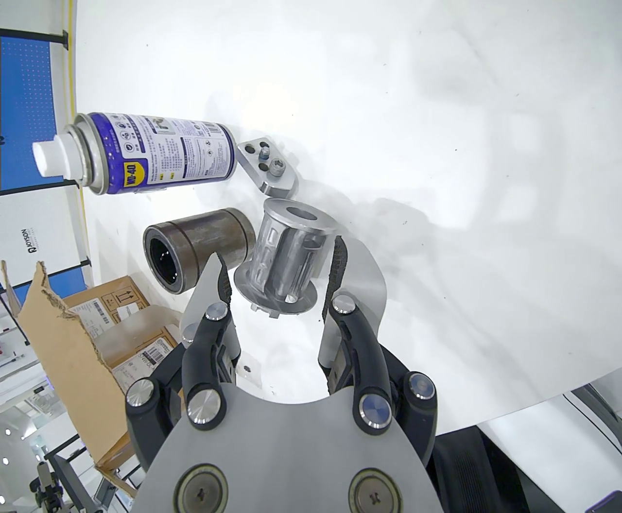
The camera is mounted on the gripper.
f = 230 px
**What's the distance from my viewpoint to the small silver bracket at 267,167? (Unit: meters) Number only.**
0.145

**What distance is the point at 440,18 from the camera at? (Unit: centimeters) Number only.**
9.3

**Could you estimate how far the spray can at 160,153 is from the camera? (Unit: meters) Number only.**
0.134

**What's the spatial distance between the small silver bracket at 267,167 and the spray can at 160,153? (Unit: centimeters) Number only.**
6.1

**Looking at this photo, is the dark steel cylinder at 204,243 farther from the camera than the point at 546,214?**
Yes.

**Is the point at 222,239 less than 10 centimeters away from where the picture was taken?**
No.

